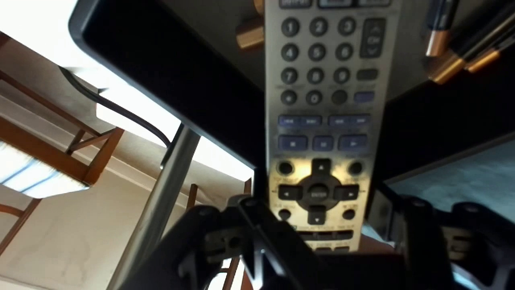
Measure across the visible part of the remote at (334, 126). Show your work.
True size ~ 4.9 cm
Edges: (265, 126), (380, 126)
Size in pixels = 380 - 265 = 115 px
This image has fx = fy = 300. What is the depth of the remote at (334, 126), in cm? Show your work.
Depth = focal length * true size / size in pixels = 300 * 4.9 / 115 = 12.8 cm
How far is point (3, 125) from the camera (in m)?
0.95
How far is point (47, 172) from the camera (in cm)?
106.4
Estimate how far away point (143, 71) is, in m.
0.15
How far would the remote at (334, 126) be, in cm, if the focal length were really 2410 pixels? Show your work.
Depth = focal length * true size / size in pixels = 2410 * 4.9 / 115 = 102.7 cm
